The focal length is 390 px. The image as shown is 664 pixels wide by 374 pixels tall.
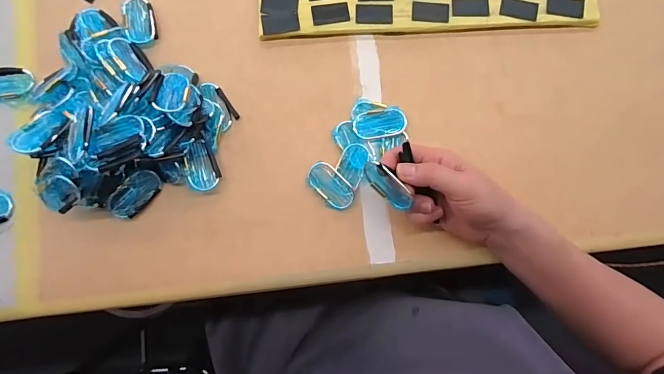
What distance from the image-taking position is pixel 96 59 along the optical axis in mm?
417

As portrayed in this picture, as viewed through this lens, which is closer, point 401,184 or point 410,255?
point 401,184

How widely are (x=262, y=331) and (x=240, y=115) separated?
0.31 metres

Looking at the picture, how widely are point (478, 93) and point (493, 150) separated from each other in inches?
2.63

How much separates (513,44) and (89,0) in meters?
0.50

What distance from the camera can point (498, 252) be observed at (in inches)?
15.49

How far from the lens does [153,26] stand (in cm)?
45.1

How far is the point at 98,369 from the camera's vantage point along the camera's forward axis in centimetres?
64.3

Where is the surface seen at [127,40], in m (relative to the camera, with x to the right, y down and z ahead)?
(-0.229, -0.164, 0.436)

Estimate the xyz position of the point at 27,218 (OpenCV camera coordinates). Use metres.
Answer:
(-0.324, 0.033, 0.412)

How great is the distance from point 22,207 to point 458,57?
0.51 metres

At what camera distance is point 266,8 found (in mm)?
444

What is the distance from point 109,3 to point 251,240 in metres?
0.32

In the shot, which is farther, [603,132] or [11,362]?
[11,362]

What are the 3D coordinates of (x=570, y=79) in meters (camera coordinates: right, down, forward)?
(0.275, -0.124, 0.447)

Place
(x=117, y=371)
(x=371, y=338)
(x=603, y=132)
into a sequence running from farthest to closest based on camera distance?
(x=117, y=371) > (x=603, y=132) > (x=371, y=338)

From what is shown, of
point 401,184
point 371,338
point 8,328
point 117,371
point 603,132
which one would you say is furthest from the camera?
point 8,328

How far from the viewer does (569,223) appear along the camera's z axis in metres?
0.42

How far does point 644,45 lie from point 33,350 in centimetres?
196.8

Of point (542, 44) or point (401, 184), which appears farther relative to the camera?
point (542, 44)

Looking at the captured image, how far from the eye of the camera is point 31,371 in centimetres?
147.3

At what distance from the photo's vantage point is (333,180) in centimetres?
42.0

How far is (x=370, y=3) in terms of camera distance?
44.7 cm
